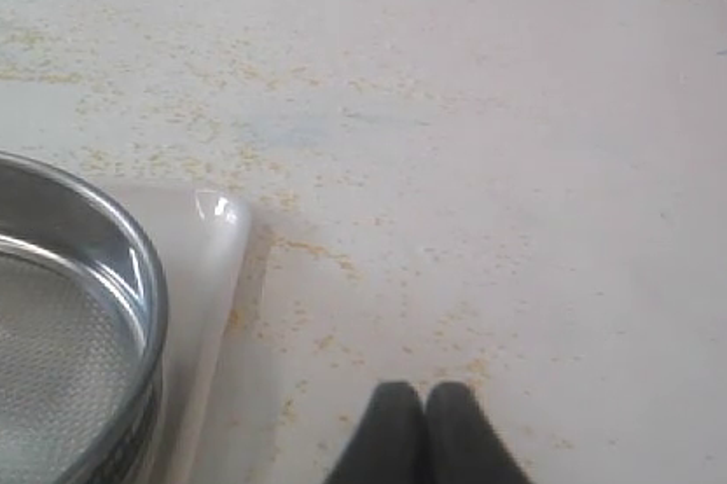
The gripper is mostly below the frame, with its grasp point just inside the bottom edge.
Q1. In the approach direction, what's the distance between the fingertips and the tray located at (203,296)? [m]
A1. 0.226 metres ahead.

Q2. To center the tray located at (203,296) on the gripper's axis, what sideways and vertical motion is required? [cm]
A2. Shift 8.4 centimetres left and 8.1 centimetres down.

